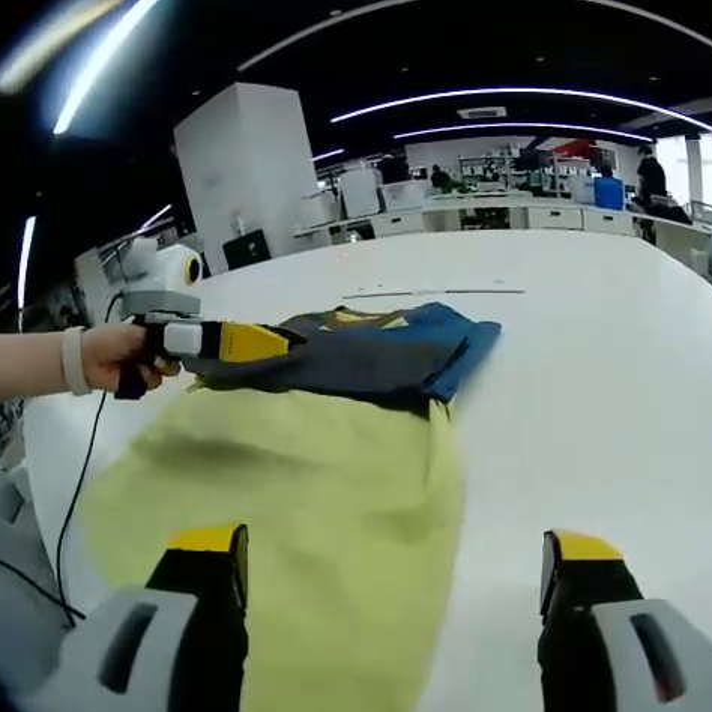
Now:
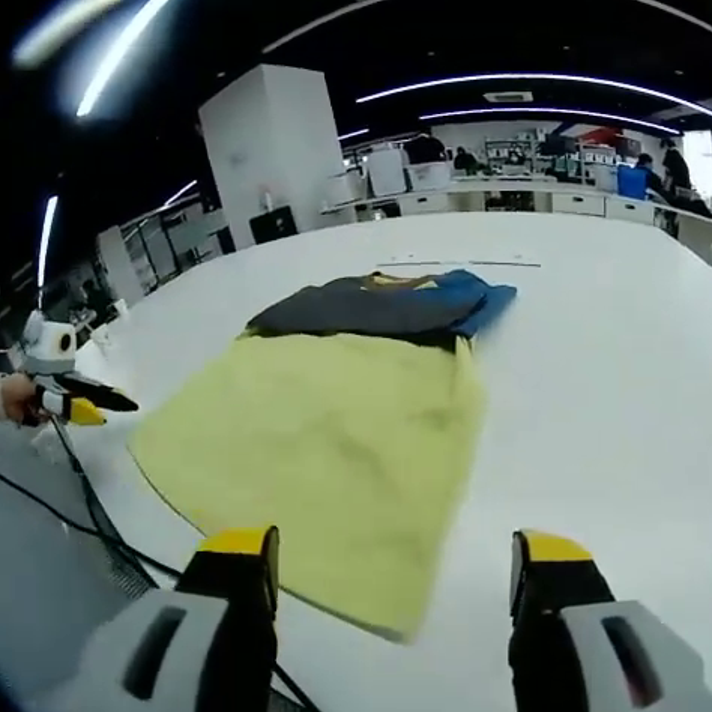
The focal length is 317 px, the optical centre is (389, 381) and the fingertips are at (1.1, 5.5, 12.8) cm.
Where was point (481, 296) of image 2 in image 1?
[461, 339]
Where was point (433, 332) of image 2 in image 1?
[402, 393]
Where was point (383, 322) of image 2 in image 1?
[344, 376]
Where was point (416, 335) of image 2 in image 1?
[382, 396]
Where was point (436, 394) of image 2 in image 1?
[408, 477]
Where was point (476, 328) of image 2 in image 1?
[456, 384]
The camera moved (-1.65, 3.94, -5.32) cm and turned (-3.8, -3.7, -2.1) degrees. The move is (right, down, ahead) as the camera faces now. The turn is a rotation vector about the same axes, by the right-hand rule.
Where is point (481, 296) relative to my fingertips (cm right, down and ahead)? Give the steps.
Match in image 1: (461, 339)
Lens distortion: too large to triangulate
Estimated depth ≈ 32.7 cm
Right of the camera ≈ 10.1 cm
Down from the camera ≈ -9.3 cm
From the fingertips = (right, down, depth) − fingertips = (10.1, -9.3, 32.7) − (1.1, 5.5, 12.8) = (9.0, -14.8, 19.9) cm
If I closed now, would that point be between the fingertips? no
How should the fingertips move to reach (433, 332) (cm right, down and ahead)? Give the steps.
Match in image 1: (402, 393)
Lens distortion: small
Without the rotation = (402, 393) rotated by (3.8, 3.7, 2.1) degrees = (423, 373)
Parallax in y = 373 − 332 = 41 px
Pixels from centre = 373 − 381 = -8 px
Depth = (focal length × move down − pixels from centre × move ahead) ÷ parallax = (317 × 3.94 − (-8) × (-5.32)) ÷ 41 = (1248.98 − 42.56) ÷ 41 = 1206.42 ÷ 41 = 29.4 cm
Right of the camera = (x − centre x) × depth ÷ focal length = (433 − 389) × 29.4 ÷ 317 = 4.1 cm
Down from the camera = (y − centre y) × depth ÷ focal length = (332 − 381) × 29.4 ÷ 317 = -4.5 cm
From the fingertips = (right, down, depth) − fingertips = (4.1, -4.5, 29.4) − (1.1, 5.5, 12.8) = (3.0, -10.0, 16.6) cm
If I closed now, would that point be between the fingertips? no
